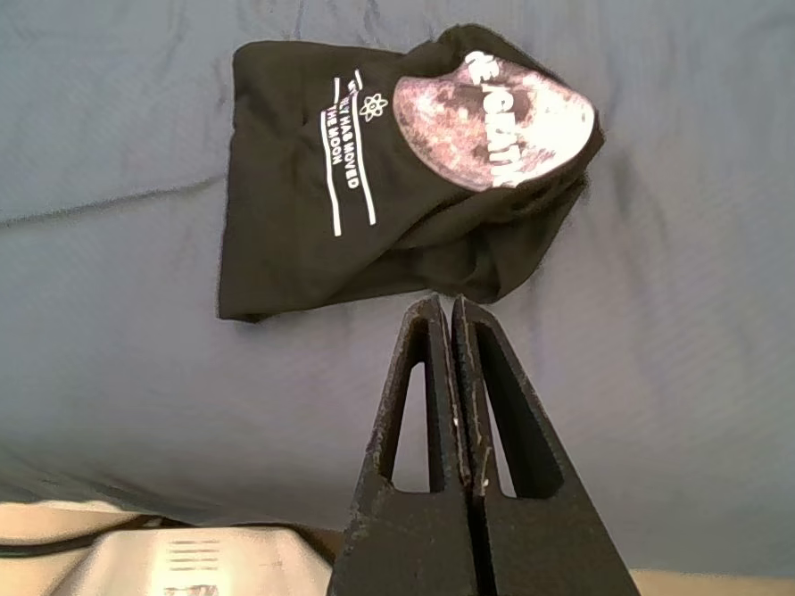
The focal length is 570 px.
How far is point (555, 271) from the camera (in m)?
0.40
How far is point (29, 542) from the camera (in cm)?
101.9
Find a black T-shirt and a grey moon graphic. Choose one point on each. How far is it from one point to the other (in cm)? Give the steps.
Black T-shirt: pixel (412, 154), depth ≈ 37.1 cm
Grey moon graphic: pixel (495, 126), depth ≈ 38.0 cm
Gap in the image plane ≈ 6.0 cm
Depth gap = 38.0 − 37.1 = 0.9 cm
Distance = √(gap in the image plane² + depth gap²) = √(6.0² + 0.9²) = 6.1 cm
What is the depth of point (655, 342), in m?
0.37
